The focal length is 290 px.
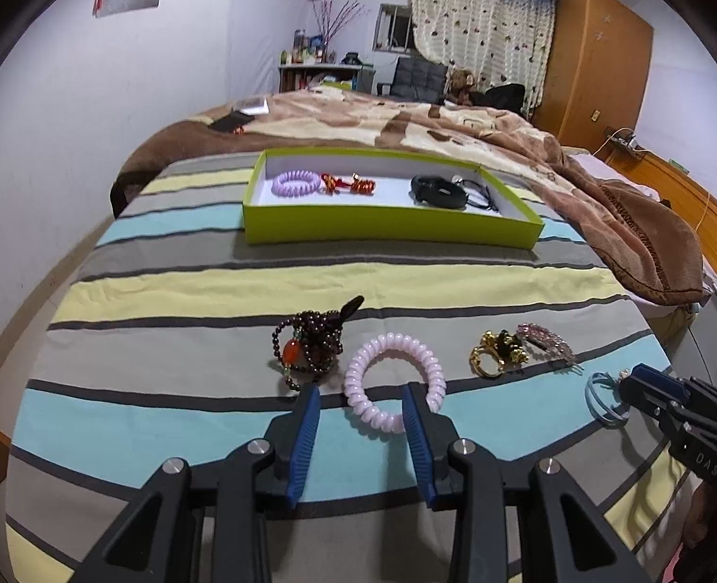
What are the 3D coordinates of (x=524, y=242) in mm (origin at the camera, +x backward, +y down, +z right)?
(-257, -52, 166)

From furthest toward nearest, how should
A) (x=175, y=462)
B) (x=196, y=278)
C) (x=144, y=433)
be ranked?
(x=196, y=278), (x=144, y=433), (x=175, y=462)

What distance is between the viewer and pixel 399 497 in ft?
0.33

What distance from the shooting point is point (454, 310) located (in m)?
0.19

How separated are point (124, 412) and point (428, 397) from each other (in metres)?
0.16

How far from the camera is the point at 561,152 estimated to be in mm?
1036

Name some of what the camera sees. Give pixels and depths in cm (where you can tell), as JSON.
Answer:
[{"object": "purple hair tie", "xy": [295, 182]}, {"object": "brown blanket", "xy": [601, 189]}, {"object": "pink spiral hair tie", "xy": [395, 381]}, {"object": "pink rhinestone clip", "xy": [549, 341], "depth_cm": 17.3}, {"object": "dark bead bracelet", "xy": [311, 343]}, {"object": "lime-green box", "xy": [392, 227], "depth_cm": 22.6}]

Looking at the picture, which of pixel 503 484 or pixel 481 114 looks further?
pixel 481 114

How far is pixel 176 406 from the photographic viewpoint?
0.12 m

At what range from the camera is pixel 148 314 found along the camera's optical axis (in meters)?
0.15

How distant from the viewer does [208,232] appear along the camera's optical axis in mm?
224

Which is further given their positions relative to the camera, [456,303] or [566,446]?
[456,303]

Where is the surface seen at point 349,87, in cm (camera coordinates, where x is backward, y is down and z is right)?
(-195.5, -167.2, -7.8)

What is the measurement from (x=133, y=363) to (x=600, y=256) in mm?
749

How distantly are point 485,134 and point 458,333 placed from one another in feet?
3.62

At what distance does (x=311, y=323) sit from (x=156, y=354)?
0.10 metres

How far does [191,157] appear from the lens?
566mm

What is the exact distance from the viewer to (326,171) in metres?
0.33
